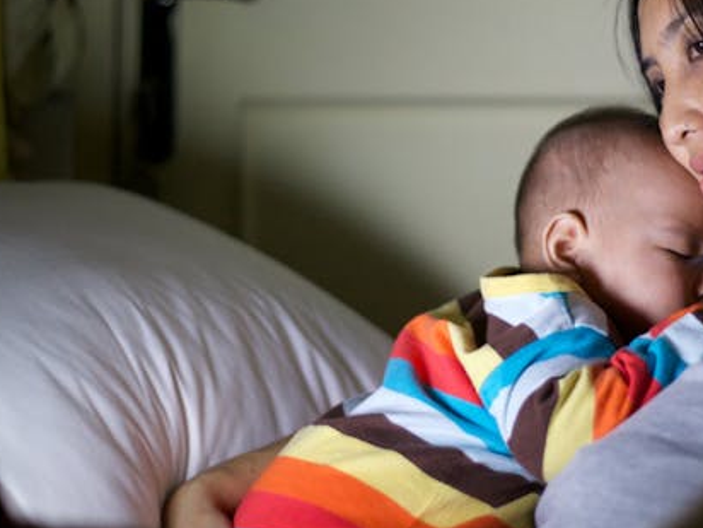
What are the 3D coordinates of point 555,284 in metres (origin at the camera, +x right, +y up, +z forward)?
(0.17, -0.02, 1.06)

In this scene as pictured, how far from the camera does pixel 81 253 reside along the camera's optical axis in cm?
116

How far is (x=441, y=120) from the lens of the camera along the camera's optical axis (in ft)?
5.91

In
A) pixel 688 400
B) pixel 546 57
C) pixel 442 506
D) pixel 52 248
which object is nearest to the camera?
pixel 688 400

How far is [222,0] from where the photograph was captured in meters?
1.89

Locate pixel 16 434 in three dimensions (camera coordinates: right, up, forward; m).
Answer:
(-0.25, -0.13, 0.95)

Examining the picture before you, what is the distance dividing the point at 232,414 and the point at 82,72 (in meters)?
0.96

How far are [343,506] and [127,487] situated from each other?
173 mm

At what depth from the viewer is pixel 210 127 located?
1.90 m

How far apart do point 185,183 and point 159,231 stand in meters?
0.62

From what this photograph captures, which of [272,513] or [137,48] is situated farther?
[137,48]

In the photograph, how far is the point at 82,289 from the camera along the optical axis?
1112 millimetres

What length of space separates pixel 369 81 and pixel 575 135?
2.09 ft

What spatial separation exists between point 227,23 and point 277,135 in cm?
19

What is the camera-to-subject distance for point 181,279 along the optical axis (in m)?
1.23

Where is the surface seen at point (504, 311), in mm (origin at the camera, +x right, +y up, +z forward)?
(131, -41, 1064)

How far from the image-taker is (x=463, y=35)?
179cm

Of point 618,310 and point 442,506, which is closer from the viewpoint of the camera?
point 442,506

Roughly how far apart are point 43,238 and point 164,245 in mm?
156

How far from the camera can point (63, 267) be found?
112 cm

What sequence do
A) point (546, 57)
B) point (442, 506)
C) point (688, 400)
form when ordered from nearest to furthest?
1. point (688, 400)
2. point (442, 506)
3. point (546, 57)

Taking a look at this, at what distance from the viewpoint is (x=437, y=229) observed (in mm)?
1822

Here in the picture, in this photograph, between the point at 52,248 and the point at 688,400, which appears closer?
the point at 688,400
